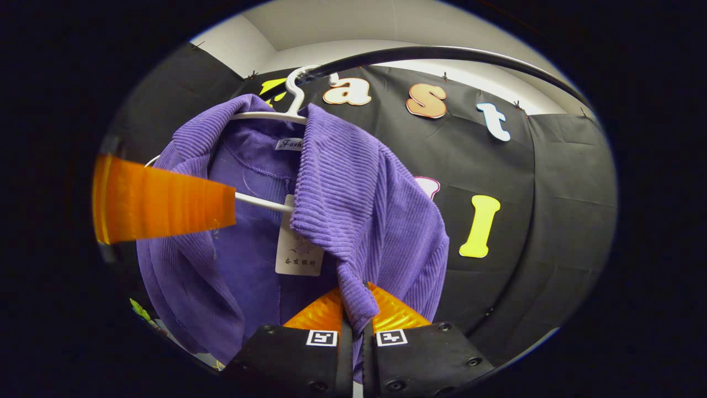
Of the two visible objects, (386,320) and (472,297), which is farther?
(472,297)

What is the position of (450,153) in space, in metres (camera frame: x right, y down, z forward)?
(0.392, -0.231, 0.620)

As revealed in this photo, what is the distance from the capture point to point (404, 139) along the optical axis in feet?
2.105

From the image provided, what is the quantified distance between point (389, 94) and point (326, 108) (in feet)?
0.987

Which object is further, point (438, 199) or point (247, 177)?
point (438, 199)

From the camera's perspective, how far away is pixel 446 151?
24.47 inches

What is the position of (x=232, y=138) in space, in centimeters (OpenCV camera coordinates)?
(-13.3, -8.0, 14.7)

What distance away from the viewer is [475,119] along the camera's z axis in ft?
2.008

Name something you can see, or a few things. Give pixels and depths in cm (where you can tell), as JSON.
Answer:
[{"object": "jacket", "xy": [386, 221], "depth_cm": 15.1}, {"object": "paper tag", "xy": [298, 243], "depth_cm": 15.6}, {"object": "rail", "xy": [442, 52]}]

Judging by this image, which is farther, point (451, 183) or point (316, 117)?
point (451, 183)

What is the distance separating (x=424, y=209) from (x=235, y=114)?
22.3cm

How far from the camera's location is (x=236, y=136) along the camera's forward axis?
147mm

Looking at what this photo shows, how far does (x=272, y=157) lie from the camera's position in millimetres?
157

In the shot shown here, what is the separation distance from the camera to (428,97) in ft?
2.101

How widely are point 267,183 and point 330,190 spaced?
0.079 m

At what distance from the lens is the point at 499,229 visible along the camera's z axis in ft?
1.890

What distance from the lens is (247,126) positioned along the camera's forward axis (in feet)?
0.483

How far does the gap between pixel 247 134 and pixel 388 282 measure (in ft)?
0.719
